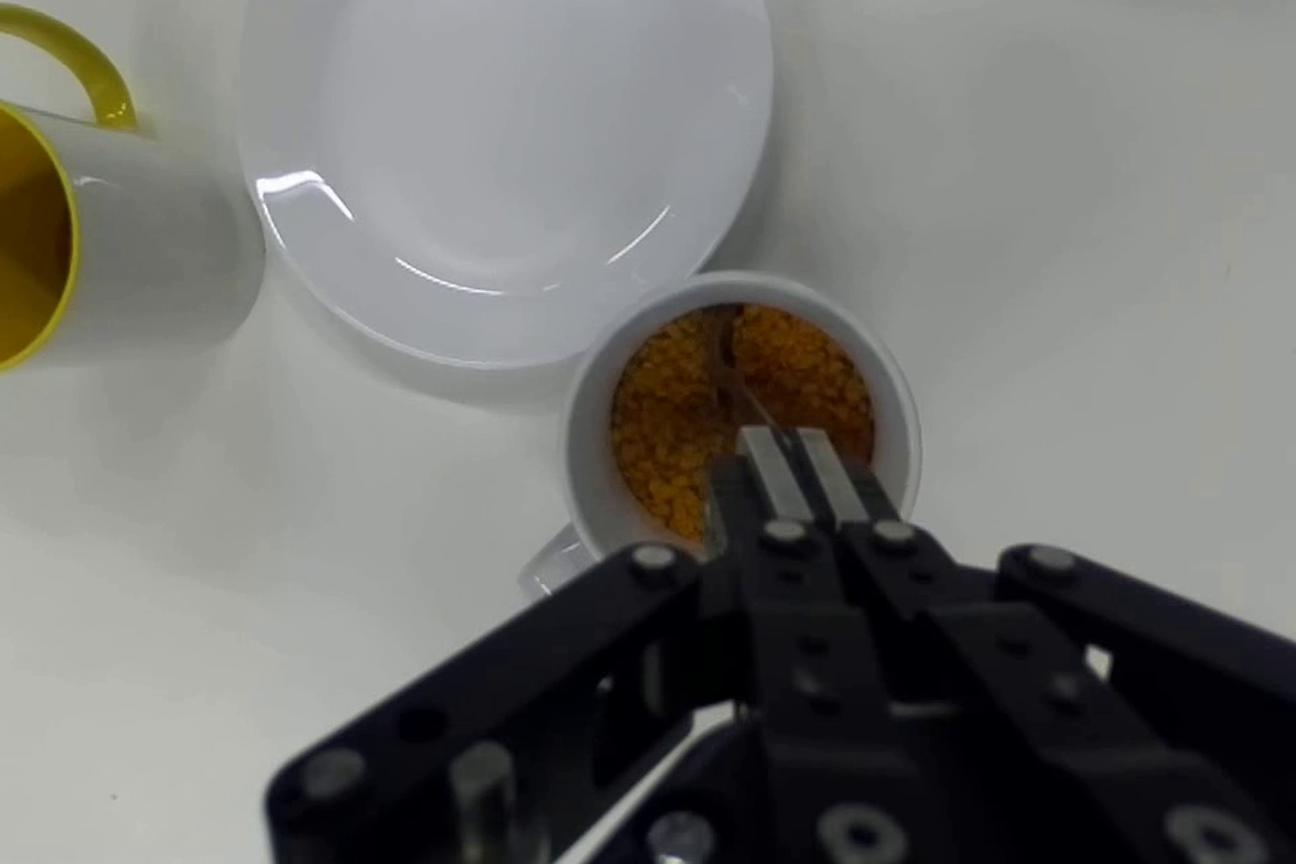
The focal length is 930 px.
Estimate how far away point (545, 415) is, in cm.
33.3
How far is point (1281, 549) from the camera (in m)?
0.294
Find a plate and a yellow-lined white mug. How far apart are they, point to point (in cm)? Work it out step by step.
Plate: at (504, 58), depth ≈ 32.5 cm
Yellow-lined white mug: at (42, 245), depth ≈ 34.0 cm
Offset across the image ≈ 18.3 cm
Depth offset = 34.0 − 32.5 = 1.5 cm
Distance = √(offset across the image² + depth offset²) = √(18.3² + 1.5²) = 18.4 cm
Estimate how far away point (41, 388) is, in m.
0.372
